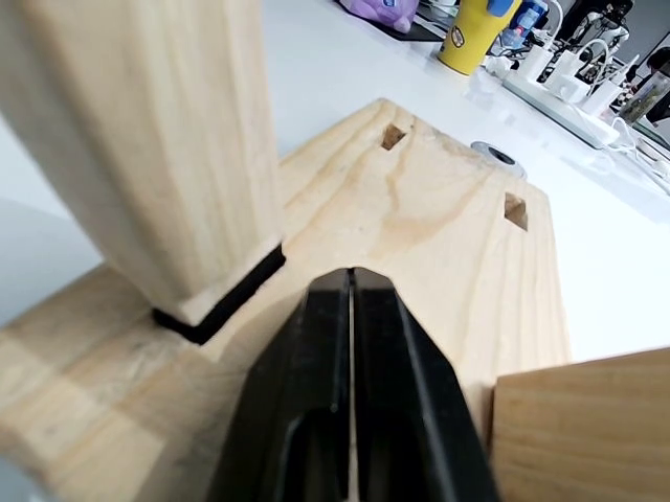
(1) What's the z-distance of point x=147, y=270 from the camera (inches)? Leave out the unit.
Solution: 2.5
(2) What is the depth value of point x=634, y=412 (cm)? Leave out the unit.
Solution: 6.8
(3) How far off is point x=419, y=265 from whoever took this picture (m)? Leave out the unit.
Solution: 0.124
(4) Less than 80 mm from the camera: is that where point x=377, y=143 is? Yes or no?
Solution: No
